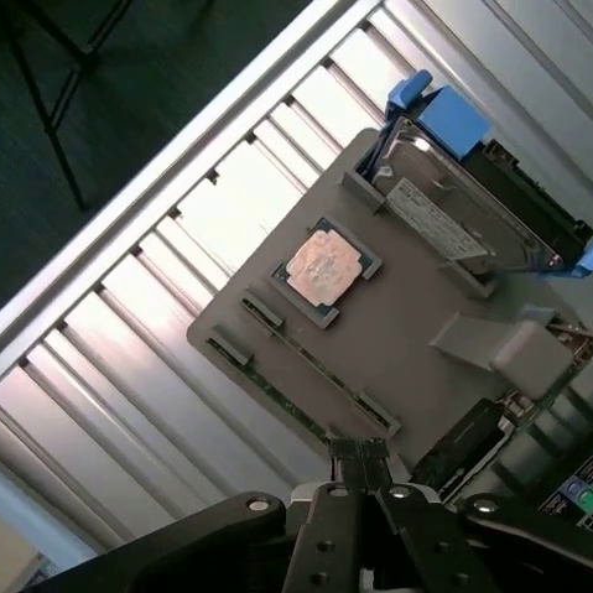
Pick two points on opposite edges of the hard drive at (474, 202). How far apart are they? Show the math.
True span ≈ 10.1 cm
Edge pixels: (391, 130), (551, 270)
Span in pixels = √((551 − 391)² + (270 − 130)²) = 213 px
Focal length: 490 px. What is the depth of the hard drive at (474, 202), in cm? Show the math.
Distance from the camera = focal length × true span ÷ span in pixels = 490 × 10.1 ÷ 213 = 23.2 cm
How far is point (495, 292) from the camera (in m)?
0.361
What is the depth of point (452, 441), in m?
0.320
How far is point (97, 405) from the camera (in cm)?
36.5
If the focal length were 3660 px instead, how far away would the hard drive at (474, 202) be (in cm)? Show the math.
Distance from the camera = focal length × true span ÷ span in pixels = 3660 × 10.1 ÷ 213 = 173.5 cm
